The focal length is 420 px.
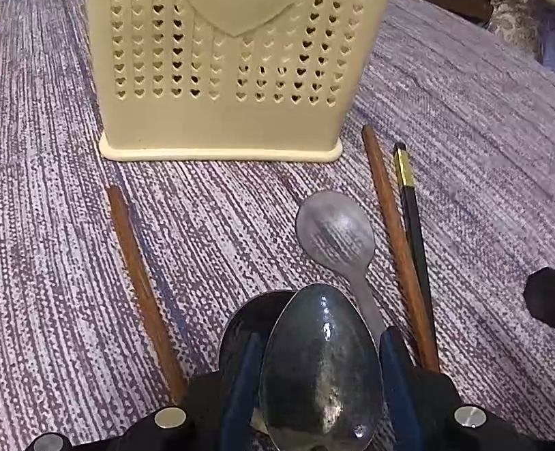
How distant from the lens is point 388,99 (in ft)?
0.947

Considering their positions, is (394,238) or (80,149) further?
(80,149)

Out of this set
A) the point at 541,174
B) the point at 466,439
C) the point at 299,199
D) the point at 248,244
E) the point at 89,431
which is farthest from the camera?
the point at 541,174

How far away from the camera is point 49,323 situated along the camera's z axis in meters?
0.139

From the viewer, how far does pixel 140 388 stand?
129mm

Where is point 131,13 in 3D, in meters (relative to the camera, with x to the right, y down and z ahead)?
(-0.062, -0.087, 0.150)

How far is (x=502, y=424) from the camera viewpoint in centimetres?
6.6

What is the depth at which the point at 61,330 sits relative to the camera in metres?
0.138

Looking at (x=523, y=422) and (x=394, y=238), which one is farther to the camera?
(x=394, y=238)

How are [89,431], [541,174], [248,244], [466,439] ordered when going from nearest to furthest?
[466,439] < [89,431] < [248,244] < [541,174]

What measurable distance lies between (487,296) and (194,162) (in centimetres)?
15.9

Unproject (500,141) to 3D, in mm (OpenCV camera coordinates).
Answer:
(165, -64, 278)

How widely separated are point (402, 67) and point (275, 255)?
242 millimetres

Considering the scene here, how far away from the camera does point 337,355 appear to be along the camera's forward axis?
4.32 inches

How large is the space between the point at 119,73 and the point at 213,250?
0.091m

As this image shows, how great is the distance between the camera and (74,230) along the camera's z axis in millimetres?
170

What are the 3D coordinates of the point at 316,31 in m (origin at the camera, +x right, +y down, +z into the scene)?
(0.015, -0.085, 0.169)

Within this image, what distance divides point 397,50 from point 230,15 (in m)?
0.258

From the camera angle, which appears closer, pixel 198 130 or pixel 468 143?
pixel 198 130

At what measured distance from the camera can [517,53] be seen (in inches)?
18.07

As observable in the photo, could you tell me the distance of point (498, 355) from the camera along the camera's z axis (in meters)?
0.154

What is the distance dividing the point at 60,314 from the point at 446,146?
0.795ft

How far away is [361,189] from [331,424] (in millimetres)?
138
